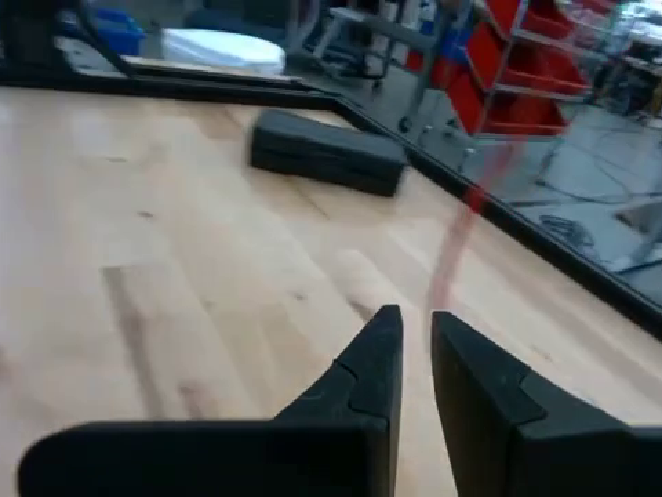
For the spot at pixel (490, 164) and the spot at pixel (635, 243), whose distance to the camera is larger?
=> the spot at pixel (490, 164)
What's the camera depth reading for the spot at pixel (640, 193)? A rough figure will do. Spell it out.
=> three hundred thirty-four centimetres
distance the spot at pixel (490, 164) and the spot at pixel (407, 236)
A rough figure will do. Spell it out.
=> three hundred seventeen centimetres
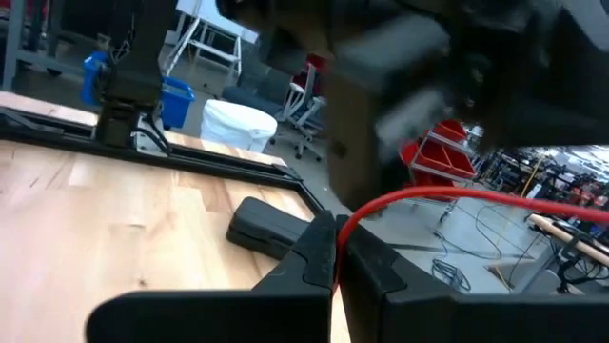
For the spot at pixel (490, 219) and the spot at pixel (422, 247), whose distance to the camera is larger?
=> the spot at pixel (490, 219)
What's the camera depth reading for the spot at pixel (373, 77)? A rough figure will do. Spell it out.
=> seven centimetres
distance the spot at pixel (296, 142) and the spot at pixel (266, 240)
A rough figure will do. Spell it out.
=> three hundred forty-two centimetres
